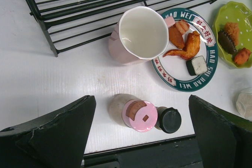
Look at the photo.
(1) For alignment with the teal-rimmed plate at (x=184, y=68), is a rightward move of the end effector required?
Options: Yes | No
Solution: Yes
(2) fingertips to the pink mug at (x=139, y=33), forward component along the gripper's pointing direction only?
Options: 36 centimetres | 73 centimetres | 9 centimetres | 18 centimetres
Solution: 18 centimetres
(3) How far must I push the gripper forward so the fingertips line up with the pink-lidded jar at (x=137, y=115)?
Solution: 3 centimetres.
